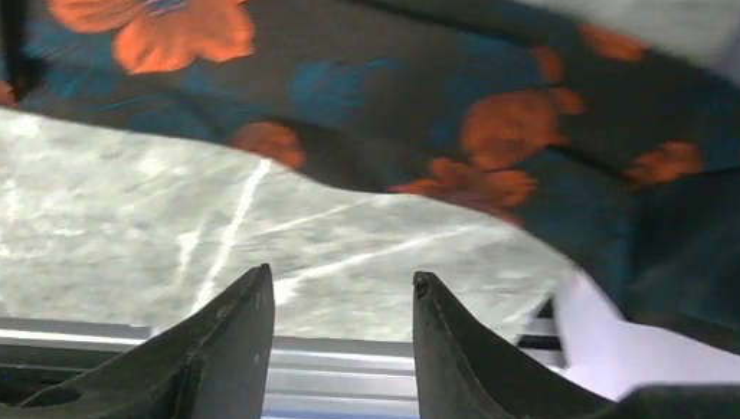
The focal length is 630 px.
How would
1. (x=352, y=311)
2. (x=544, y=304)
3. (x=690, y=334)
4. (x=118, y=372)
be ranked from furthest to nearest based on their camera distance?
(x=544, y=304)
(x=352, y=311)
(x=690, y=334)
(x=118, y=372)

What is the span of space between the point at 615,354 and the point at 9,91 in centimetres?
22.8

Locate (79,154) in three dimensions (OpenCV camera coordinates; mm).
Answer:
(-88, -17, 188)

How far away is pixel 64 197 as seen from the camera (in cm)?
20.3

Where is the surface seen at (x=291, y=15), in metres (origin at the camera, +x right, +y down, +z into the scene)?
(-0.018, -0.043, 0.138)

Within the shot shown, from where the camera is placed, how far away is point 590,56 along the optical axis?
15.0 centimetres

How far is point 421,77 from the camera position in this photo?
0.15 metres

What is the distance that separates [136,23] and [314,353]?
0.19 meters

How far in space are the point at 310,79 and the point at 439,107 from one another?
3.3 centimetres

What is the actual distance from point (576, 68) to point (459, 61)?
0.096 ft

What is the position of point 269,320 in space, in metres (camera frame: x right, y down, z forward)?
(-0.023, 0.025, 0.141)

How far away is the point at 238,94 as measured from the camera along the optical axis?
15.1cm

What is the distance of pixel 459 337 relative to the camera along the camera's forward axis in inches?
3.86

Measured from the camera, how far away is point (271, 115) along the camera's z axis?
0.519 ft

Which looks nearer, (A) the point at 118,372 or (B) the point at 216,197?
(A) the point at 118,372

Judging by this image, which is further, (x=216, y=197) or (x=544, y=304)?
(x=544, y=304)

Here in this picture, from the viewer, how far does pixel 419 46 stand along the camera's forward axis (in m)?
0.14

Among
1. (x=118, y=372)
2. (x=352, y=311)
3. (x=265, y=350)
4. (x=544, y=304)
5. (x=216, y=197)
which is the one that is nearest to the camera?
(x=118, y=372)

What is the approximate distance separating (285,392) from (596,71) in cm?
22.8

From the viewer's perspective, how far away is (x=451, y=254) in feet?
0.77

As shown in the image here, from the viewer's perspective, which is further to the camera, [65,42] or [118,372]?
[65,42]

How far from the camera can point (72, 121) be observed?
0.17m

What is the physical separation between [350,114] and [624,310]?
0.11m
